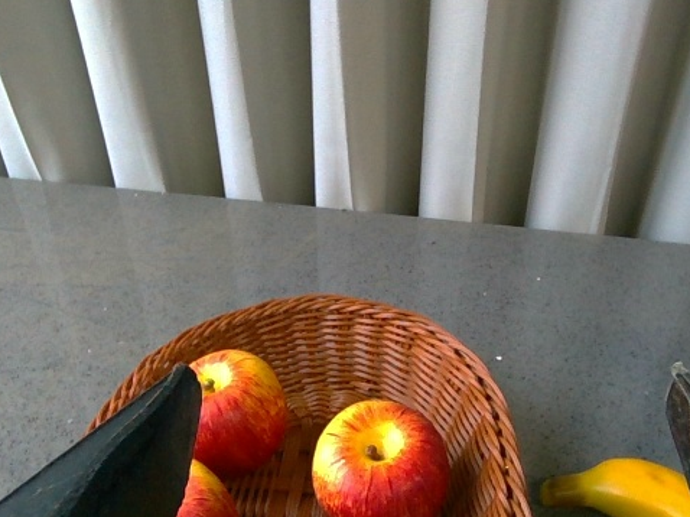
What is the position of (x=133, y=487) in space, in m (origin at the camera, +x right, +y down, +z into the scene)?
(-0.028, 0.031, 0.078)

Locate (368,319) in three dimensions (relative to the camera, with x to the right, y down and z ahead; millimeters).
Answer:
(17, 43, 406)

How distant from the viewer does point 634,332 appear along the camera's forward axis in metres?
0.497

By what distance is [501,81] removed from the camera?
0.595 m

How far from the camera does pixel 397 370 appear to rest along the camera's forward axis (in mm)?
402

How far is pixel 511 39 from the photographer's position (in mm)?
574

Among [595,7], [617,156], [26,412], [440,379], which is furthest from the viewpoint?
[617,156]

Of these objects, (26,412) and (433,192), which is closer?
(26,412)

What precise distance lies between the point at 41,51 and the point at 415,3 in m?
0.449

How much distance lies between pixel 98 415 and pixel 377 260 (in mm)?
340

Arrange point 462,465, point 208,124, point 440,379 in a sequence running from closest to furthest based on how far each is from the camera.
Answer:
point 462,465, point 440,379, point 208,124

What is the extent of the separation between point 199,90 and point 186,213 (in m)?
0.151

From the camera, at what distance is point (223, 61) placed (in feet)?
2.075

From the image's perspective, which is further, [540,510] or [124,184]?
[124,184]

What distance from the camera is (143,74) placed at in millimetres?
675

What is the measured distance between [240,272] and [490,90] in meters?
0.318

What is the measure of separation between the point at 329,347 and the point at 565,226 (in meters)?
0.371

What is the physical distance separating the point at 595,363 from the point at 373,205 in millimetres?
328

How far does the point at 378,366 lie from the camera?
410 millimetres

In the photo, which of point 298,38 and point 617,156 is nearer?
point 617,156

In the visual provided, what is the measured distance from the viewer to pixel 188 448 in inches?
3.76

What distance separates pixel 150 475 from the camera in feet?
0.271

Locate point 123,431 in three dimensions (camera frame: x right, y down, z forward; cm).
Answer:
(-3.0, 2.4, 8.0)
